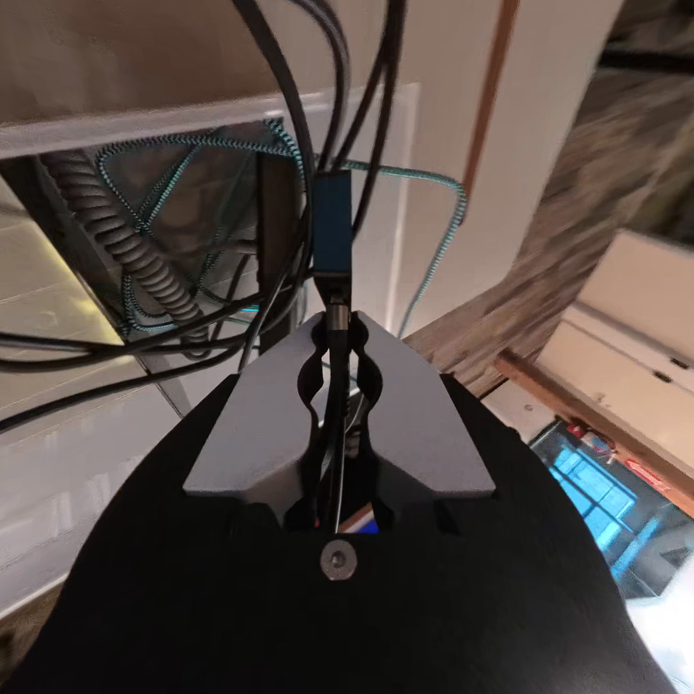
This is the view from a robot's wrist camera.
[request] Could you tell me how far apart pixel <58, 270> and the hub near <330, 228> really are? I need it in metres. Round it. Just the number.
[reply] 0.2
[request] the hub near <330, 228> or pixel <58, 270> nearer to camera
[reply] hub near <330, 228>
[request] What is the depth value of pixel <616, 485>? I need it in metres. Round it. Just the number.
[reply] 4.3
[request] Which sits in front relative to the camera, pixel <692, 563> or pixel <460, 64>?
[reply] pixel <460, 64>
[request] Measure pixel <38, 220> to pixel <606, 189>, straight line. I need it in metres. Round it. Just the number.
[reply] 3.2
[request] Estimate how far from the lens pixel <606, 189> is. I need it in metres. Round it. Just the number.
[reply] 2.4
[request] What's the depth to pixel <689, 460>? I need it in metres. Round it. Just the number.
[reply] 3.6
